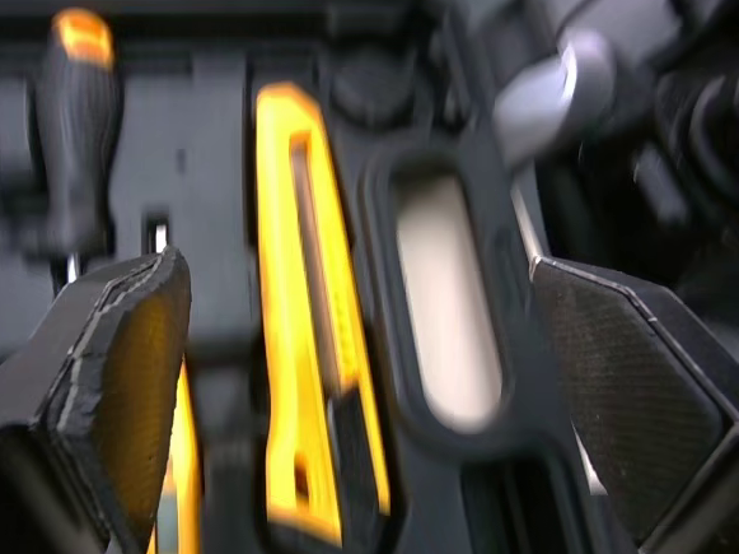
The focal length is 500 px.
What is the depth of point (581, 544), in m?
0.14
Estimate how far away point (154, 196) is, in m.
0.17
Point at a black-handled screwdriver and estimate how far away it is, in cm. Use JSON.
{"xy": [79, 103], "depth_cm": 17.4}
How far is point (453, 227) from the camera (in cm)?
18.2
